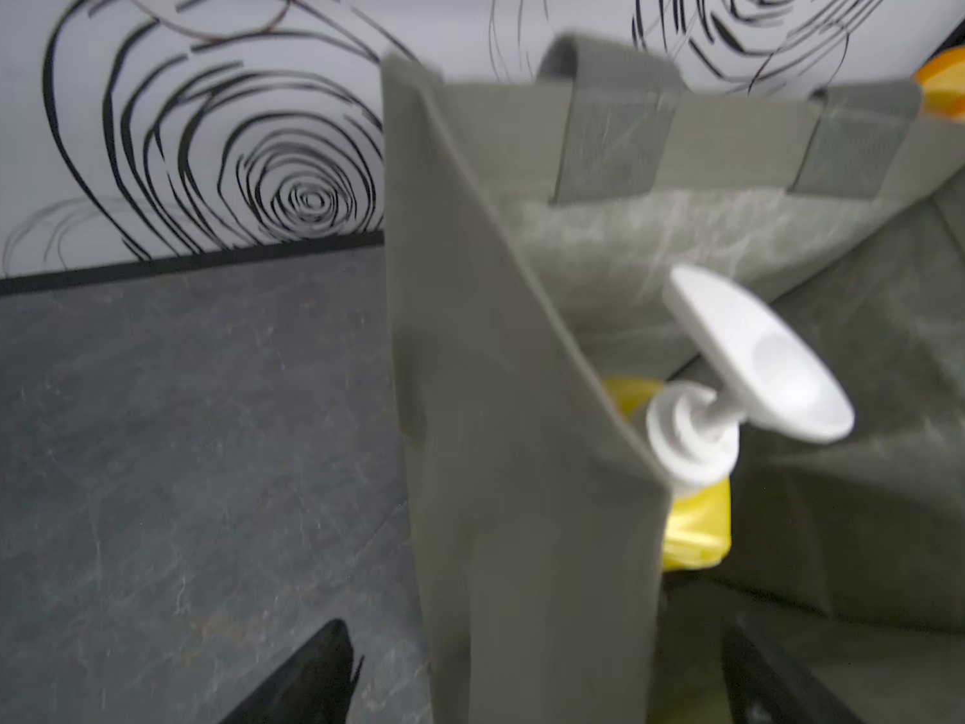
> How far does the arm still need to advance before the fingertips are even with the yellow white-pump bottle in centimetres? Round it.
3 centimeters
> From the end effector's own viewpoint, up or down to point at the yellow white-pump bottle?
up
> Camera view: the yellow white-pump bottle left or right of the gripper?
right
